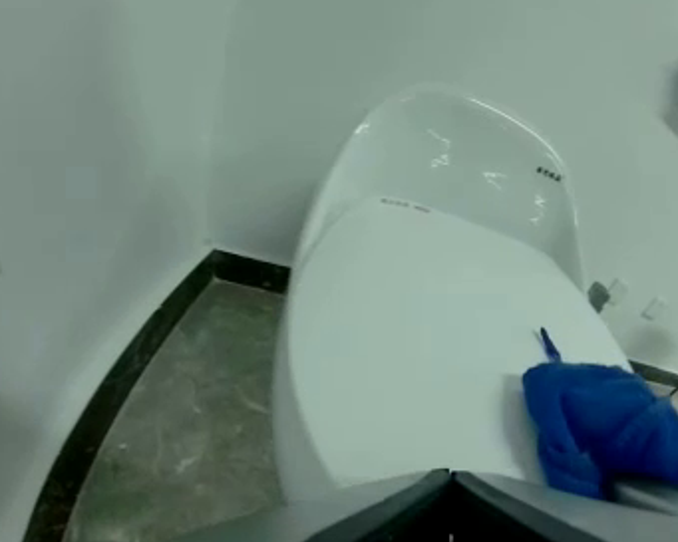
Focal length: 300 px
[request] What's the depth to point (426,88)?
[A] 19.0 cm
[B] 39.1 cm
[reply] [B] 39.1 cm
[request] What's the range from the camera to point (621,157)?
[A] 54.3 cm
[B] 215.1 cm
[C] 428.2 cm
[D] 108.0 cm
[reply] [A] 54.3 cm
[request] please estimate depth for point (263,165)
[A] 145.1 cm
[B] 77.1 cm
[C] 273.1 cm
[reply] [B] 77.1 cm
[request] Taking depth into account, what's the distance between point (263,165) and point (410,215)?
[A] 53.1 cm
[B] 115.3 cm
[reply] [A] 53.1 cm
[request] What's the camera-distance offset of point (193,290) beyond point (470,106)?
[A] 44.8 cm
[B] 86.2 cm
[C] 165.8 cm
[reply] [A] 44.8 cm
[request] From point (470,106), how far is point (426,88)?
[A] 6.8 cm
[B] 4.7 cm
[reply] [A] 6.8 cm
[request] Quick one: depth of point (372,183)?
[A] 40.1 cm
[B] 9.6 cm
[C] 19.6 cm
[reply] [A] 40.1 cm
